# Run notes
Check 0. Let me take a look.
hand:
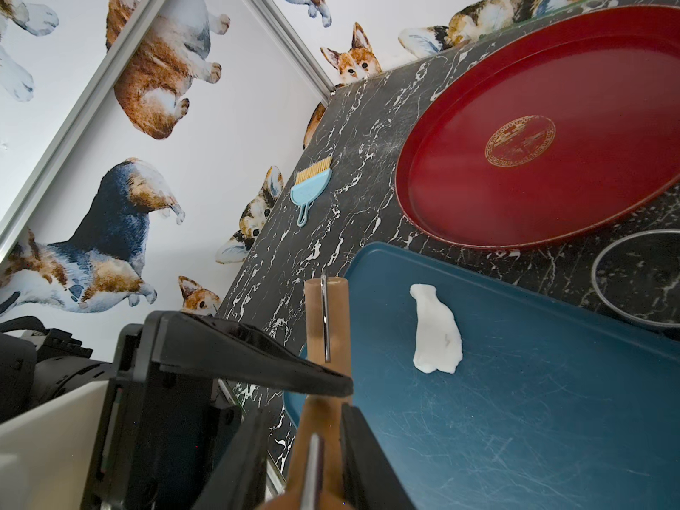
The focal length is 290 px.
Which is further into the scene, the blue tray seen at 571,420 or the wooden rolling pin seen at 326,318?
the blue tray
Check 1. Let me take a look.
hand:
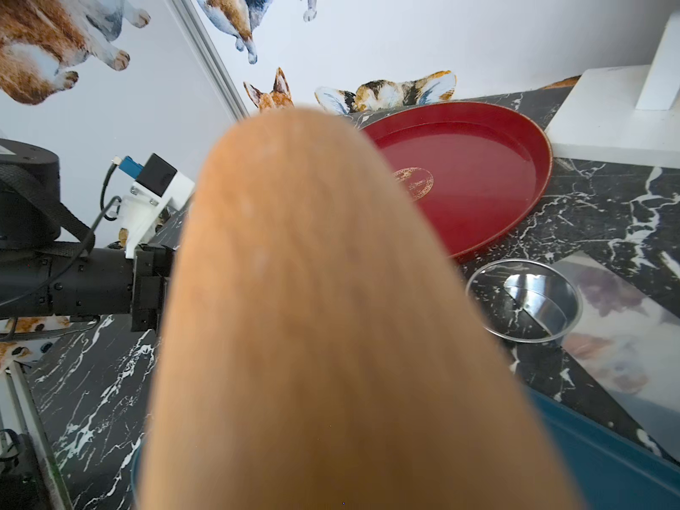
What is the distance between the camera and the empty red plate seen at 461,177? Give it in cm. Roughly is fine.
approx. 39cm
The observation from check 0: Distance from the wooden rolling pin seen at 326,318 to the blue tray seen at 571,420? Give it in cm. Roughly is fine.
approx. 24cm
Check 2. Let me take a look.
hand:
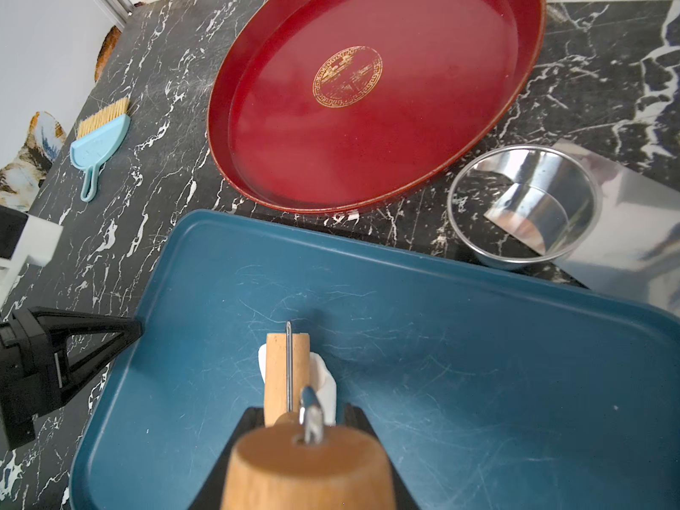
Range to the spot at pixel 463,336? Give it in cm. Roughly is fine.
approx. 18cm
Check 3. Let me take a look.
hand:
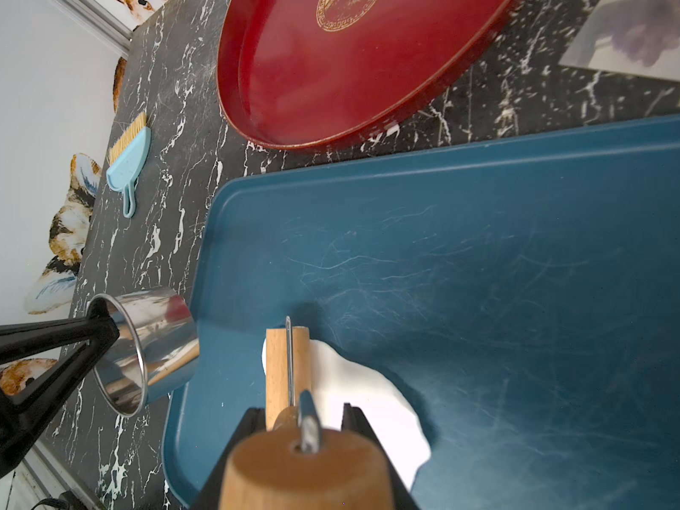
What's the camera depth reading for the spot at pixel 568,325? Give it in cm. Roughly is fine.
approx. 15cm
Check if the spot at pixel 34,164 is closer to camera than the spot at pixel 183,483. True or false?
false
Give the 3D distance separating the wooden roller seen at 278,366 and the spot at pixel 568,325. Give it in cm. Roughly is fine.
approx. 15cm
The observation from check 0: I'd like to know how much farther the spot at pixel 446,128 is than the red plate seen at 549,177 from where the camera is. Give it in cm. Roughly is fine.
approx. 13cm
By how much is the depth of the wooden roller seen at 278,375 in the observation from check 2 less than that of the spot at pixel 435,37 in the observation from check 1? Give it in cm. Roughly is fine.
34cm
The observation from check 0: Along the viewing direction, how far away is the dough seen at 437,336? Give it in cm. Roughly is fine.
approx. 32cm
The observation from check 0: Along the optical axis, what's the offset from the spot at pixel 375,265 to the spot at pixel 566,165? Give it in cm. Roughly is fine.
approx. -10cm
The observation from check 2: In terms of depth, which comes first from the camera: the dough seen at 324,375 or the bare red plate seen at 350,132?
the dough
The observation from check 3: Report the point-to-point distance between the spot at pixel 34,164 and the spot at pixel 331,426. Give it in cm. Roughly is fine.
approx. 66cm
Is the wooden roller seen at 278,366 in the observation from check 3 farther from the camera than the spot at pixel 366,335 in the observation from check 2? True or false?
false
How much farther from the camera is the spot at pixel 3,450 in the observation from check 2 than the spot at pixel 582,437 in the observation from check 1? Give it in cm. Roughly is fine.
5cm
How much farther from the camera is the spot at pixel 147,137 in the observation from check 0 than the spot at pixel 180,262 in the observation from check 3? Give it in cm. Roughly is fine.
28cm
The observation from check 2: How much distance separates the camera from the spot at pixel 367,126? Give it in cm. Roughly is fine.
approx. 24cm
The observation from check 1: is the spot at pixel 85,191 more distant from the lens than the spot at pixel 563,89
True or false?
true
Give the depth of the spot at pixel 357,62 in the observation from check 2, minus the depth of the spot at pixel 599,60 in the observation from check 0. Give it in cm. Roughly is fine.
-10cm
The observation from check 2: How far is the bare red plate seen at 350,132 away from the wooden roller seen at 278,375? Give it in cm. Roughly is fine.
approx. 19cm
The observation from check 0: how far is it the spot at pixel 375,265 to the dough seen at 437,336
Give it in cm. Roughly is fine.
approx. 14cm
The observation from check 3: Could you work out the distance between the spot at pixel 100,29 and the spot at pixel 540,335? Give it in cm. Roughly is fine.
approx. 84cm
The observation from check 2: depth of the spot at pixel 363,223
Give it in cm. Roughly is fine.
approx. 22cm
